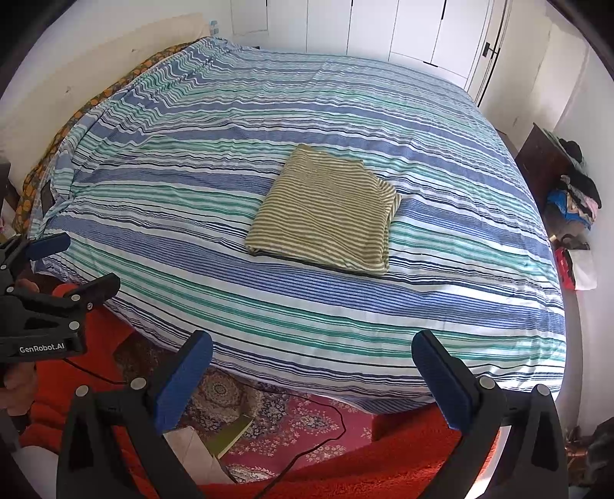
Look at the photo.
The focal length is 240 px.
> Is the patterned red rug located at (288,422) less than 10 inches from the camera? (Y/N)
N
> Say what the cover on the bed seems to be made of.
It seems to be made of woven fabric, possibly cotton.
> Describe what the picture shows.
A wide-angle view of a bedroom shows a bed with a striped cover and a folded striped cloth on it, black gripper parts with blue pads in the foreground, a patterned rug on the floor and white cupboard doors at the back.
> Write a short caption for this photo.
A folded striped cloth lies on a bed as gripper jaws hover nearby.
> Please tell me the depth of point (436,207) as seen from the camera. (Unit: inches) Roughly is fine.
17 inches
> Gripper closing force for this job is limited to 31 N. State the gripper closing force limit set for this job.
31 N
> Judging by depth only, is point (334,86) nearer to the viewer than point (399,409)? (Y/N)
N
